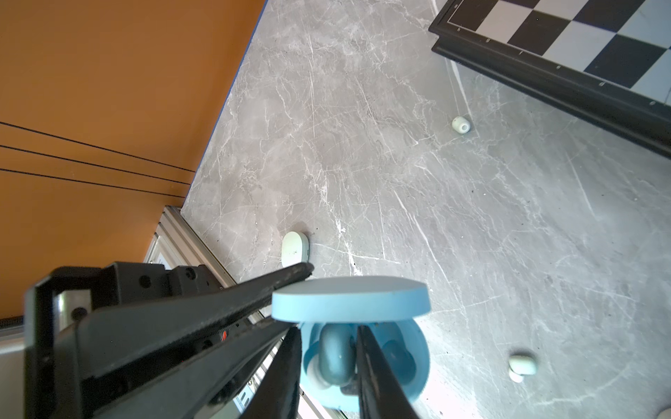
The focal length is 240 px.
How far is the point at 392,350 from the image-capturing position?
0.10 meters

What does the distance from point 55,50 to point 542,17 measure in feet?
2.16

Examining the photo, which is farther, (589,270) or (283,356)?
(589,270)

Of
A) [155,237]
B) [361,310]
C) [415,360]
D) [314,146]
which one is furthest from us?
[155,237]

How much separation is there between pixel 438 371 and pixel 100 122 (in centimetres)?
66.9

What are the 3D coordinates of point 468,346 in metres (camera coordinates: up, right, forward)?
(-0.142, 0.147, 0.271)

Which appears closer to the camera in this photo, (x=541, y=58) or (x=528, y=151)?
(x=541, y=58)

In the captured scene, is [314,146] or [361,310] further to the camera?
[314,146]

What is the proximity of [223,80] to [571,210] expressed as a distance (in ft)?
2.17

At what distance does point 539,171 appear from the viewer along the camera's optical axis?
0.842ft

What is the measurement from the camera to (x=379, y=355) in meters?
0.08

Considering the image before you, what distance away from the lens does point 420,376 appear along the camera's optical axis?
0.327 ft

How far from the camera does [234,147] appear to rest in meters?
0.50

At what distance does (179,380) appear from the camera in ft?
0.26

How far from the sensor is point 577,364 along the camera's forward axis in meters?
0.23

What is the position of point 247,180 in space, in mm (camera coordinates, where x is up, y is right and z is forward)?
(56, -178, 466)

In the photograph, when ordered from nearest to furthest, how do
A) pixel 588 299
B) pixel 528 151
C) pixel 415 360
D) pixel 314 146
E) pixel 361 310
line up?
pixel 361 310, pixel 415 360, pixel 588 299, pixel 528 151, pixel 314 146

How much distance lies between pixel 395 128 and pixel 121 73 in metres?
0.50

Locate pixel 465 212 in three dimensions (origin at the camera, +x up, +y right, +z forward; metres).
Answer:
(-0.003, 0.153, 0.285)

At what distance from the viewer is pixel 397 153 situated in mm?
330

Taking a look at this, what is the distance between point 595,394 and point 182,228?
0.69m

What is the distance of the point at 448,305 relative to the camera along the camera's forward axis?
0.28 meters

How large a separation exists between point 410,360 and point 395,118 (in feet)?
0.98
